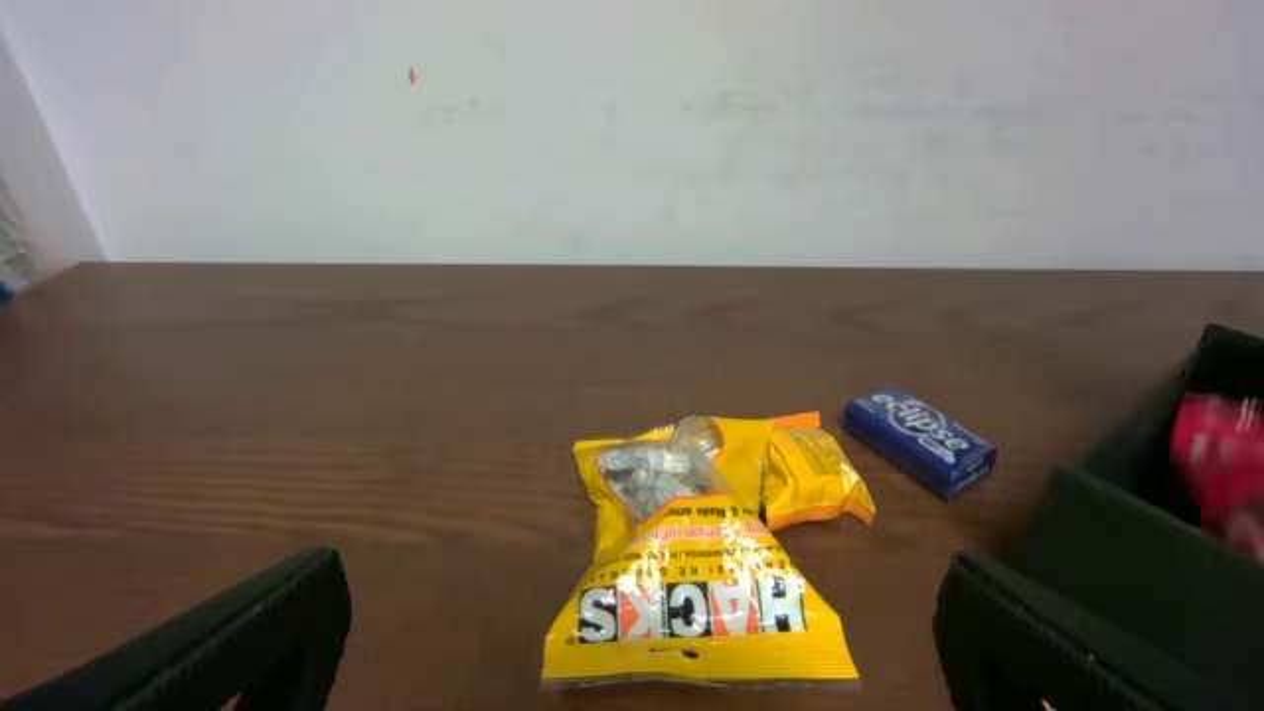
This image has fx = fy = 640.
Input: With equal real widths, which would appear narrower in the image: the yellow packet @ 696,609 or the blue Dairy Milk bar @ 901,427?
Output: the blue Dairy Milk bar
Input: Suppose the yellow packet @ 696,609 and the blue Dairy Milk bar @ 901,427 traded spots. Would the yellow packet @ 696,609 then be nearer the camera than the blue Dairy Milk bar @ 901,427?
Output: no
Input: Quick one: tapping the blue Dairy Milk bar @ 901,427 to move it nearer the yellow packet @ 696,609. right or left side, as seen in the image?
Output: right
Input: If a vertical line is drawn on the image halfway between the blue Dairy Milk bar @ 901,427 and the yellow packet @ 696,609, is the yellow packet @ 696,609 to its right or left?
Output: left
